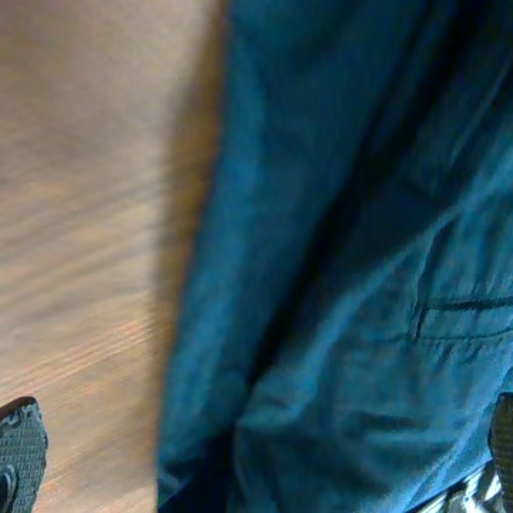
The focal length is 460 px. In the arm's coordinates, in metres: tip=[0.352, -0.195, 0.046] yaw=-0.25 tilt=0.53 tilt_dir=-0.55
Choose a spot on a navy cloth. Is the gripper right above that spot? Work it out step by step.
Navy cloth: at (470, 170)
Going straight down, the gripper lands at: (170, 269)
Error right in the image ≈ 0.099 m
Error up in the image ≈ 0.019 m
Image right, in the arm's axes = (cos(yaw), sin(yaw)) = (cos(-0.25), sin(-0.25)) = (0.969, -0.247)
Image up, in the arm's axes = (-sin(yaw), cos(yaw)) = (0.247, 0.969)
Move = error right × image right + error up × image up = 0.099 × (0.969, -0.247) + 0.019 × (0.247, 0.969) = (0.101, -0.006) m
New position = tip + move = (0.352, -0.195) + (0.101, -0.006) = (0.453, -0.201) m
Distance to move = √(0.101² + (-0.006)²) = 0.101 m
Lined up (within 0.02 m)? 0.101 ≥ 0.02, so no
